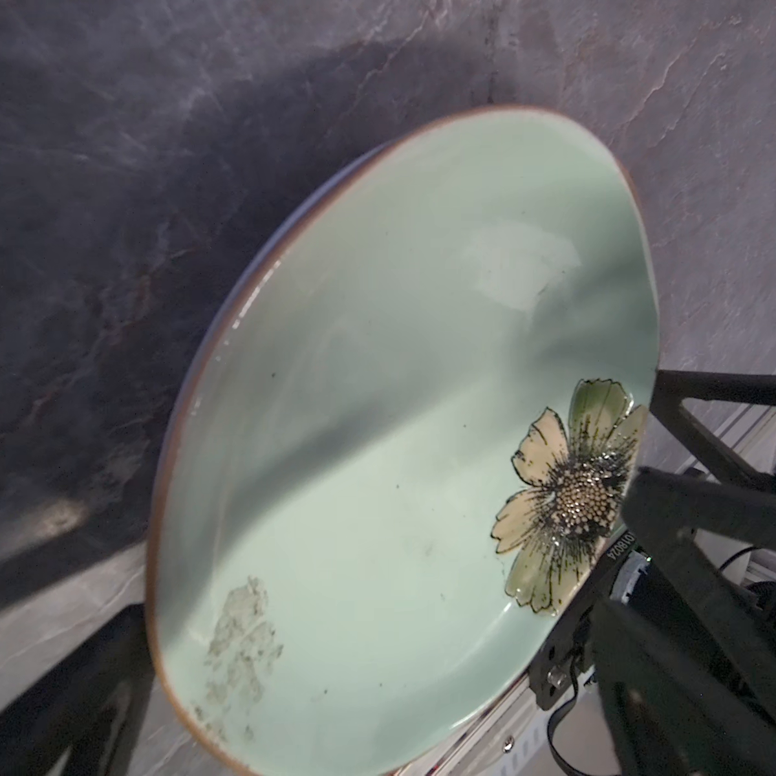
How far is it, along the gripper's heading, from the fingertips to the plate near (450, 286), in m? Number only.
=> 0.063
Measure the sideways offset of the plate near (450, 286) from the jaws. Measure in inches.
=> right by 1.0
